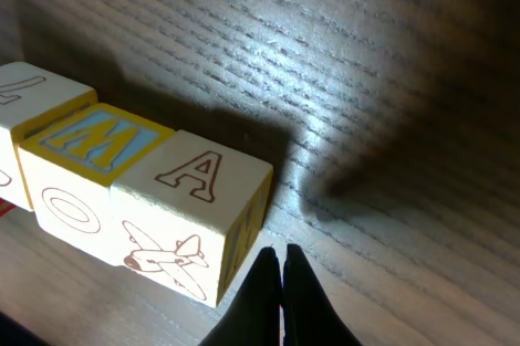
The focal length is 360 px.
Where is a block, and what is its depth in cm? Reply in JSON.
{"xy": [188, 195], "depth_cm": 8.3}
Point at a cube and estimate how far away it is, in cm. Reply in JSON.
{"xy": [83, 151], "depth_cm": 9.1}
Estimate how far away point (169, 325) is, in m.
0.167
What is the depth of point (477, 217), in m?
0.085
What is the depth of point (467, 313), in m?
0.101
